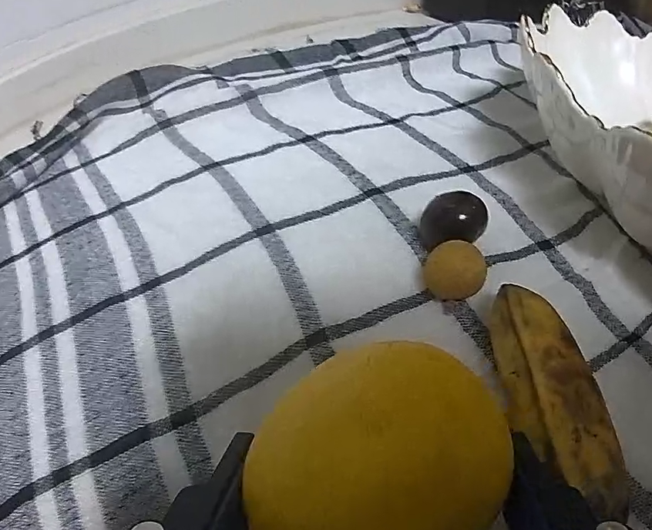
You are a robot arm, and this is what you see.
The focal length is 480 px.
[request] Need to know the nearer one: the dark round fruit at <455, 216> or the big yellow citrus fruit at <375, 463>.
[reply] the big yellow citrus fruit
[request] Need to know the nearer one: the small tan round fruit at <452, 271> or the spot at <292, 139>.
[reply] the small tan round fruit at <452, 271>
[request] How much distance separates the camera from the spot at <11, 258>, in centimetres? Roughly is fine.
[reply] 20 centimetres
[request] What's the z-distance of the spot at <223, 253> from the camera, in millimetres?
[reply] 194 millimetres
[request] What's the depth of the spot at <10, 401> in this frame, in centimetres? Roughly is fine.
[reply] 15 centimetres
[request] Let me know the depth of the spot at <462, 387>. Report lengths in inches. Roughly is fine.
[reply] 3 inches
